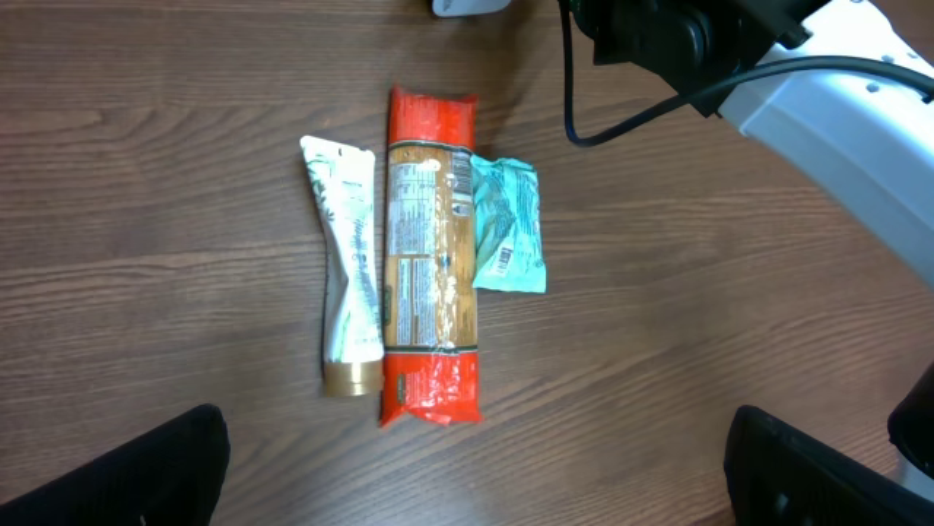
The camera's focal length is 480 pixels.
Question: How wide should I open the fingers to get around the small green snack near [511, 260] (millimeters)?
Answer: 60 millimeters.

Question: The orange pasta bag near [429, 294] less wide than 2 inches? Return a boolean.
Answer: False

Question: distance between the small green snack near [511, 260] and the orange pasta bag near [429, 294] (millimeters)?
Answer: 85 millimeters.

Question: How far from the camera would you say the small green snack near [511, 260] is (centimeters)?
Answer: 44 centimeters.

